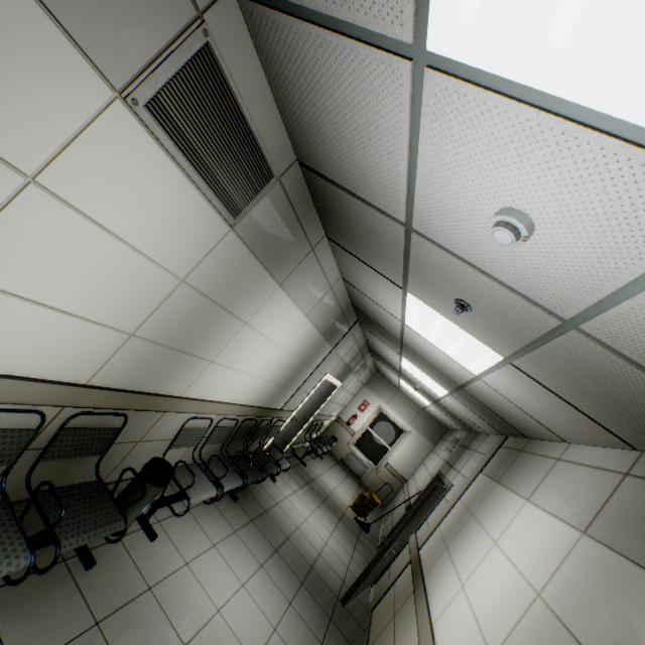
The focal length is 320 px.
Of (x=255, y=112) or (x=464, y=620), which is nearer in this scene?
(x=255, y=112)

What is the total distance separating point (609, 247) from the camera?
3.71ft

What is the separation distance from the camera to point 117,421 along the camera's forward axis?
2643 millimetres

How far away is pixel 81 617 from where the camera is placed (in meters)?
2.14

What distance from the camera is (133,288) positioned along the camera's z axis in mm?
1986

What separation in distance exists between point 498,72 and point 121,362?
8.39ft

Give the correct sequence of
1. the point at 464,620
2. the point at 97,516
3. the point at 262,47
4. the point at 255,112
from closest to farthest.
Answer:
1. the point at 262,47
2. the point at 255,112
3. the point at 97,516
4. the point at 464,620

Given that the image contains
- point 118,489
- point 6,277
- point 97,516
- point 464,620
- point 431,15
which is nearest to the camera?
point 431,15

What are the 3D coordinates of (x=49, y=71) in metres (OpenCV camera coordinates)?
(-0.99, -0.91, 1.17)

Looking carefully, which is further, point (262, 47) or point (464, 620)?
point (464, 620)

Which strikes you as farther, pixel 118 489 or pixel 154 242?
pixel 118 489

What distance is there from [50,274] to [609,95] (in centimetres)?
222

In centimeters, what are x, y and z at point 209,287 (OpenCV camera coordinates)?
(-87, -27, 248)

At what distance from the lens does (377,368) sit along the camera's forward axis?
34.9 feet

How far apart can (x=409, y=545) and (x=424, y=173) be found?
5.61 m

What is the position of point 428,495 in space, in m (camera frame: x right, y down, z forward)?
(1.48, 2.40, 4.48)

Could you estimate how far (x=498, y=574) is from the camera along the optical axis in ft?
8.67

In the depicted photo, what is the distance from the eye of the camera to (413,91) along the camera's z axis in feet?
3.92

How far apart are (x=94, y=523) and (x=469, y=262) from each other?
9.77 ft

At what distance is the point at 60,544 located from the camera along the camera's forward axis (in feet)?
6.37

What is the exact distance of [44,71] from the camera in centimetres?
116

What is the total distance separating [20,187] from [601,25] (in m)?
1.93

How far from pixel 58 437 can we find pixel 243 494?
3337 mm
